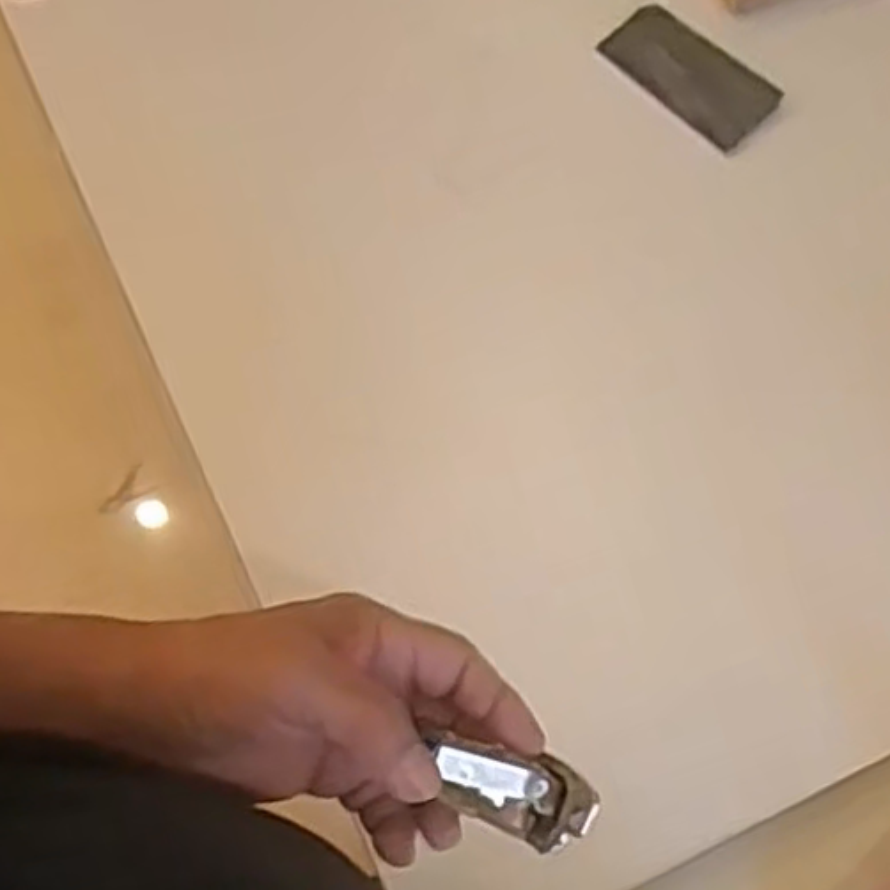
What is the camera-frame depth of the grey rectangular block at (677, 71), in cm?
71.5
